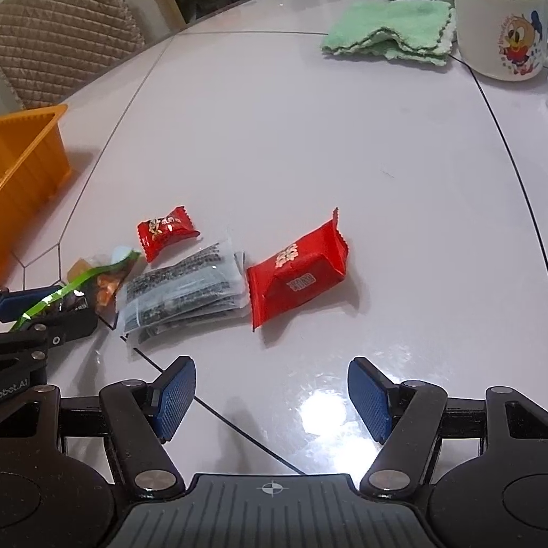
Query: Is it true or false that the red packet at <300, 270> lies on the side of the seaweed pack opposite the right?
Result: false
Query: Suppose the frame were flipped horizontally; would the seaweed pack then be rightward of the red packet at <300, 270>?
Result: yes
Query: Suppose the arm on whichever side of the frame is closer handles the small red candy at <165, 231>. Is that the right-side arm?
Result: no
